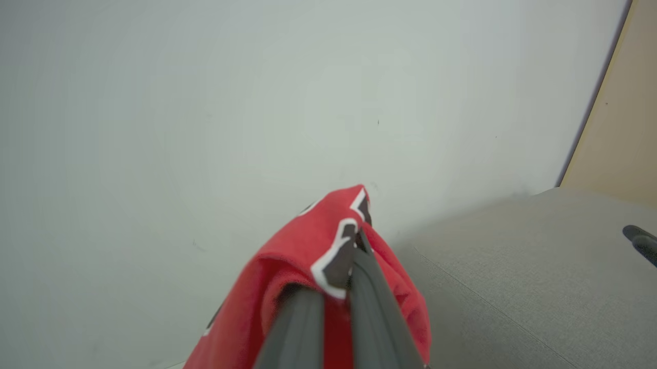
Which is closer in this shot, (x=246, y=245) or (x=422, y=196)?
(x=246, y=245)

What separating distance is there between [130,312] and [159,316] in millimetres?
52

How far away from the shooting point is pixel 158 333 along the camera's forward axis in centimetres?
50.1

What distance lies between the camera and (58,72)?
0.296 metres

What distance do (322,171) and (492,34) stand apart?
61.7 centimetres

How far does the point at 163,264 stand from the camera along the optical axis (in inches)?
17.97

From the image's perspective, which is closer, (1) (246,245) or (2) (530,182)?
(1) (246,245)

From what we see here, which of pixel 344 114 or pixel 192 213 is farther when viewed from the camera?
pixel 344 114

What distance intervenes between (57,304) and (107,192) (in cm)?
21.5

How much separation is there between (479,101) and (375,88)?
40.9cm

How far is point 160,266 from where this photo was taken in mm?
455

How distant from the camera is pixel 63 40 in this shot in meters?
0.288

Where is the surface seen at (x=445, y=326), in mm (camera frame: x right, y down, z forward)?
(244, 271, 511)

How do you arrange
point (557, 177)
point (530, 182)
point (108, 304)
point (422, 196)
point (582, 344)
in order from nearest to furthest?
point (582, 344) → point (108, 304) → point (422, 196) → point (530, 182) → point (557, 177)

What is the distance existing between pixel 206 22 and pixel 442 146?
656mm

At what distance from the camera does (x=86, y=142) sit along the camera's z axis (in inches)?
13.26

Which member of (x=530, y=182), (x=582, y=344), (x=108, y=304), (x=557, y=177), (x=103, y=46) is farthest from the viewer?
(x=557, y=177)

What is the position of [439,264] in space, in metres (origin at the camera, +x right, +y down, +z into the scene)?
(0.249, 0.153, 0.556)

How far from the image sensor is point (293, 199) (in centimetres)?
54.9

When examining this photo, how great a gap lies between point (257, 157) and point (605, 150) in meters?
1.630

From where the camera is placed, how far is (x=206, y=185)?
0.444 metres

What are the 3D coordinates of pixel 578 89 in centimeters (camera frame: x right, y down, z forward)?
(117.0, -49.9, 110.5)

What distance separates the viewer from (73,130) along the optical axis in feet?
1.065
